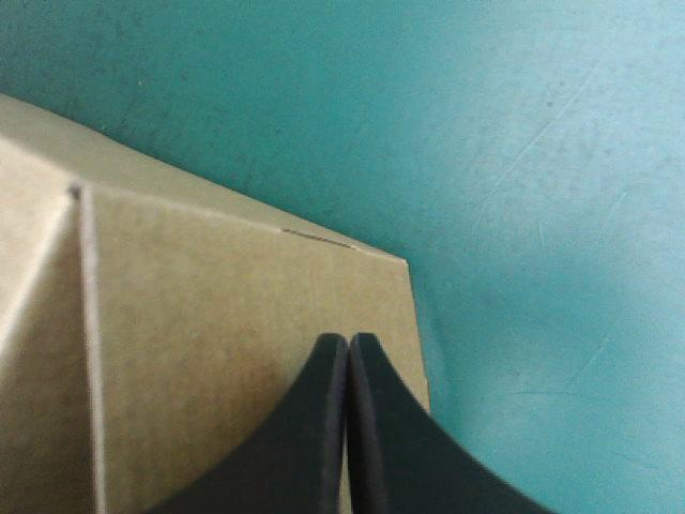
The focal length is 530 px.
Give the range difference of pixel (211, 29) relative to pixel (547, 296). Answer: 2.7 in
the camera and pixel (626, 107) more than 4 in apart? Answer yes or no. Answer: yes
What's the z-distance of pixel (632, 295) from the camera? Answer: 8.7 in
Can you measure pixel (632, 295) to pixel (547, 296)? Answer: 1.3 in
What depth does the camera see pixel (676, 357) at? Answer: 8.5 in
